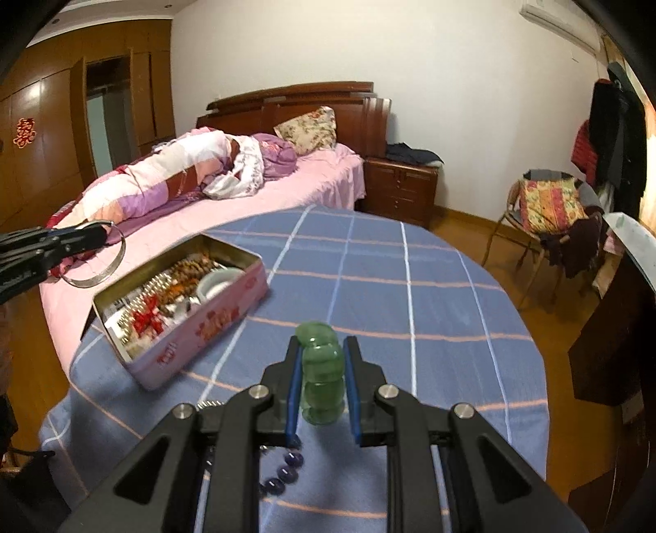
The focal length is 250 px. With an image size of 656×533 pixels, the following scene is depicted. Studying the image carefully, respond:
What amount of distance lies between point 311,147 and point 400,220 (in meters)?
0.815

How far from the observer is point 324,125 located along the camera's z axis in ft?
5.153

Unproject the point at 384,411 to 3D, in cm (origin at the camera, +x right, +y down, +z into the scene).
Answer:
(2.1, 4.2, 7.1)

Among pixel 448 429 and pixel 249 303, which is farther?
pixel 249 303

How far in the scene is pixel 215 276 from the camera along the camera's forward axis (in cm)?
31.5

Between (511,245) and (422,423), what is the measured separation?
2.126 metres

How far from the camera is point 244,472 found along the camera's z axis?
44mm

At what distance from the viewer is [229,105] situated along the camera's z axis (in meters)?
1.930

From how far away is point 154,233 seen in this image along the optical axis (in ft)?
2.559

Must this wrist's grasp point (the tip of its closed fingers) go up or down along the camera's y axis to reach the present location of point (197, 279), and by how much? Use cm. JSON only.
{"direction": "up", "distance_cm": 3.8}

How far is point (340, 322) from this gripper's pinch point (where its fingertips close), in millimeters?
139

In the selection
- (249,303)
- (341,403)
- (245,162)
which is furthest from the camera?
(245,162)

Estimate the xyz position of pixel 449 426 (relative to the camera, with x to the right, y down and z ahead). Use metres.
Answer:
(0.041, 0.046, 0.062)

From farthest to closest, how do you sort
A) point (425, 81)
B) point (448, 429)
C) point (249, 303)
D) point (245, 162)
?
point (425, 81)
point (245, 162)
point (249, 303)
point (448, 429)

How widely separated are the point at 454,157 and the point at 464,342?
6.386ft

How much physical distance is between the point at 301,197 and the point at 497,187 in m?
1.660

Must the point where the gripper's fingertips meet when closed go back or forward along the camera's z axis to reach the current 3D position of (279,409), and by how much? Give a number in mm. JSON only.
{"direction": "back", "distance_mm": 57}

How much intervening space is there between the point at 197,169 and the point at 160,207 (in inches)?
8.99

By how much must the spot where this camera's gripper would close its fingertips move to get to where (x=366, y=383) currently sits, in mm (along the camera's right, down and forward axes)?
(15, 0, -46)

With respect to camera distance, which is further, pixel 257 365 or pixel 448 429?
pixel 257 365

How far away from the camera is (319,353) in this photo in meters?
0.106

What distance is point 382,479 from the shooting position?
136mm

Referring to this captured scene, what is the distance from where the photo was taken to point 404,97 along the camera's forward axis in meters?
1.487

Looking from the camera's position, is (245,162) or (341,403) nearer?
(341,403)

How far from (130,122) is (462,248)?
349.2cm

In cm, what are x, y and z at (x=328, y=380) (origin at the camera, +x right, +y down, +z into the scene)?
(0.4, 4.5, 10.8)

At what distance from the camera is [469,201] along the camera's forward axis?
1751 millimetres
